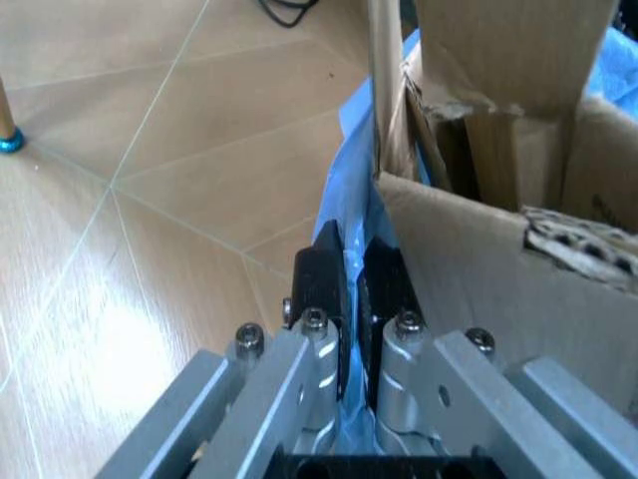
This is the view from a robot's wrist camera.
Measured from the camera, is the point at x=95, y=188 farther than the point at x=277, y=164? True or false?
False.

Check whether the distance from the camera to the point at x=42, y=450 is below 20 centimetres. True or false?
False.

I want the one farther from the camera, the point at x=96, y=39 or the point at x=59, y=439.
The point at x=96, y=39.

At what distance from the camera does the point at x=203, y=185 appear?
Approx. 50.2 centimetres.

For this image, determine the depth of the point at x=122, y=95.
Approx. 49.6 centimetres.

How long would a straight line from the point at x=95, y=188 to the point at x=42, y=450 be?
Approx. 24.6 centimetres.

